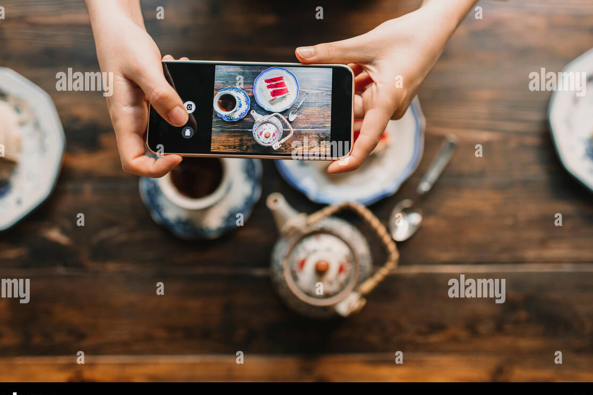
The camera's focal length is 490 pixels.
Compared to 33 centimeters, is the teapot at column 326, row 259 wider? no
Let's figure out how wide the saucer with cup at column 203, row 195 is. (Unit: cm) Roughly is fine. around 13 centimeters
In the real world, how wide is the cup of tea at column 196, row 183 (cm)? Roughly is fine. around 8 centimeters
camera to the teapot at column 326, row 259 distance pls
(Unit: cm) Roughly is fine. around 50 centimeters
